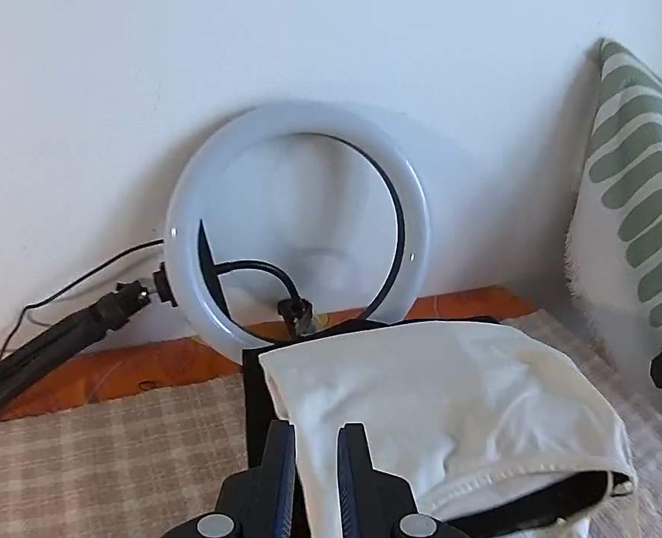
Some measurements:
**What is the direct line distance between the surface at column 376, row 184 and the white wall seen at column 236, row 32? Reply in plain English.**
Estimated: 174mm.

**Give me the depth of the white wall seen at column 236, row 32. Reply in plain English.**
It's about 291mm away.

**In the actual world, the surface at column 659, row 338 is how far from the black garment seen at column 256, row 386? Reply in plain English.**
My estimate is 435mm.

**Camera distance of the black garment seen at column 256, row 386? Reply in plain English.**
I'd estimate 286mm.

